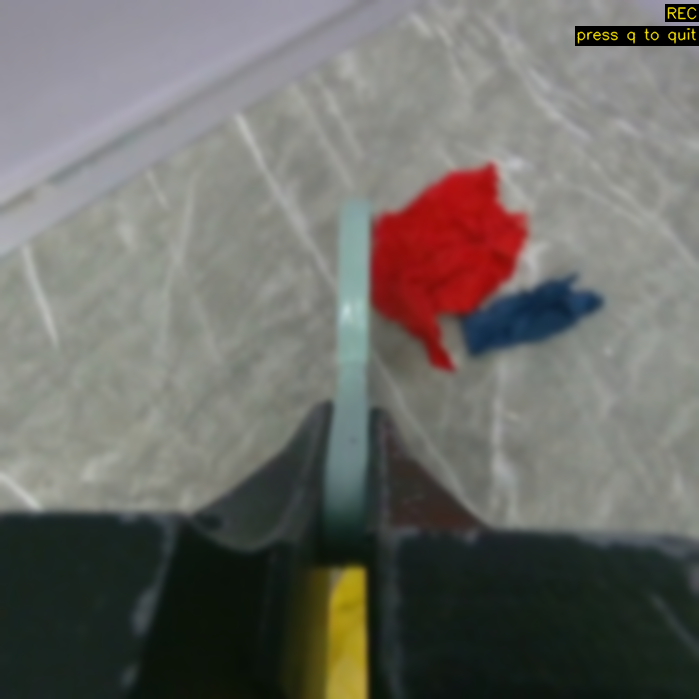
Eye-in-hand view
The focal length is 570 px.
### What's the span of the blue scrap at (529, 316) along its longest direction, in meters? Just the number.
0.085

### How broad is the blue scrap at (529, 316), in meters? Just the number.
0.031

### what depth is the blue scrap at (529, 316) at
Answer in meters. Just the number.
0.326

